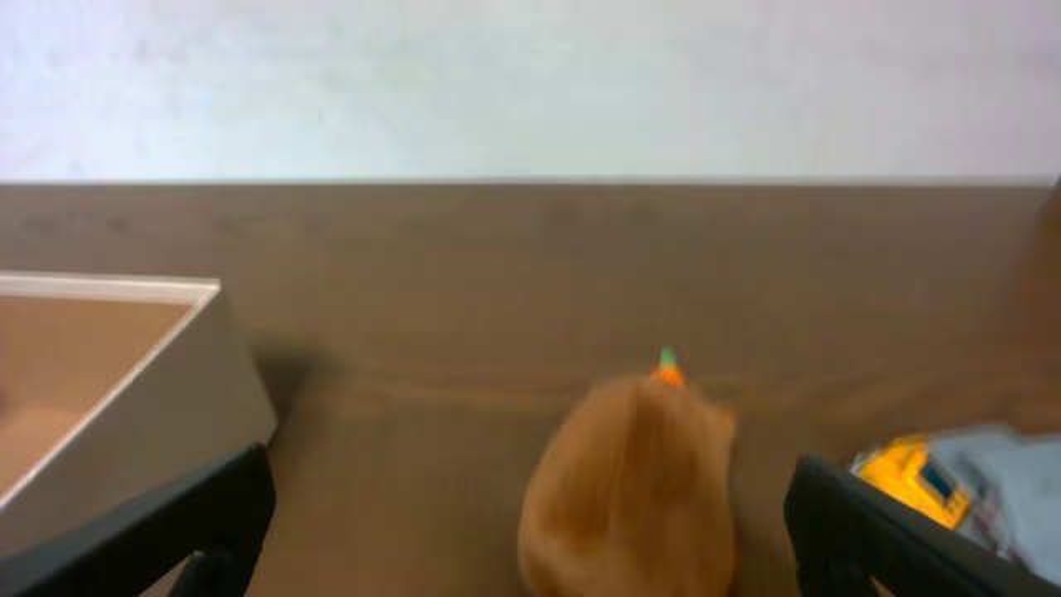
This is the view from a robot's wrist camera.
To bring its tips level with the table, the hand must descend one hundred sixty-three millimetres.
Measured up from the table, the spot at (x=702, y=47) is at one hundred thirty-nine millimetres.
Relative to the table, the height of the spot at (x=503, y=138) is fifty millimetres.
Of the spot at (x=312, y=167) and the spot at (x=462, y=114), the spot at (x=462, y=114) is higher.
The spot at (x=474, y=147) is forty-one millimetres above the table.
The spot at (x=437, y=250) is zero millimetres above the table.
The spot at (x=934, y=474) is sixty millimetres above the table.
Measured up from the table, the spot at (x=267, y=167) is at seventeen millimetres.
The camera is two hundred forty-six millimetres above the table.
